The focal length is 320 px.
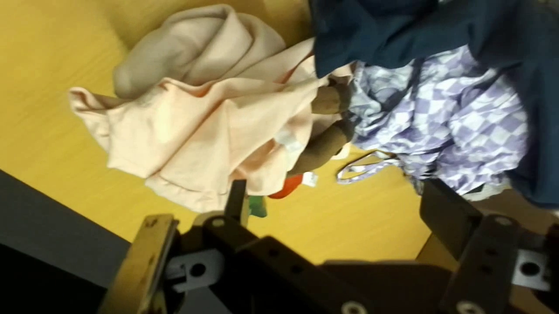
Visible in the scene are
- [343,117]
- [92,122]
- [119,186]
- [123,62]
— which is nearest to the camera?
[92,122]

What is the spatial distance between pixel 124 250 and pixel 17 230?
0.50 metres

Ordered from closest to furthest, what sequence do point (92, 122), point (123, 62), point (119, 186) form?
point (92, 122), point (123, 62), point (119, 186)

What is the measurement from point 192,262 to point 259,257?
1.41 inches

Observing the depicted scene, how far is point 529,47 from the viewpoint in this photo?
26.9 centimetres

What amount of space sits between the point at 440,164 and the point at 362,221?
0.696ft

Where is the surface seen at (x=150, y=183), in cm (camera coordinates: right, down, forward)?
(-10.0, 2.0, 25.0)

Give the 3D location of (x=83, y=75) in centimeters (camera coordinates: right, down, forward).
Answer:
(-20.7, -8.7, 33.9)

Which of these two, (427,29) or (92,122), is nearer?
(92,122)

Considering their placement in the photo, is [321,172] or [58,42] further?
[321,172]

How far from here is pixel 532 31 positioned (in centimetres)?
27.0

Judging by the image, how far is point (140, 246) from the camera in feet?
0.33

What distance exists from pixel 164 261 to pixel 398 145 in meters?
0.31

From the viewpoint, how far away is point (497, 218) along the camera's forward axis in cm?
11.9

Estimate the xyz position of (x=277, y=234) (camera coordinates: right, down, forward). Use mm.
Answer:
(-4, 134, 561)

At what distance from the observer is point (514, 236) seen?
0.11 m

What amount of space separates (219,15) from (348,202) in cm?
35.8

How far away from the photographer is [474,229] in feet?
0.39

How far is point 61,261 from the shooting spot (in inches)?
70.76

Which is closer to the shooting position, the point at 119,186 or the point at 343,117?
the point at 343,117

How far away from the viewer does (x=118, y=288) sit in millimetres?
83

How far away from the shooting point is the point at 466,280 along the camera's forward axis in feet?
0.26

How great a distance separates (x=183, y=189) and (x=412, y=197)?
1.358 feet
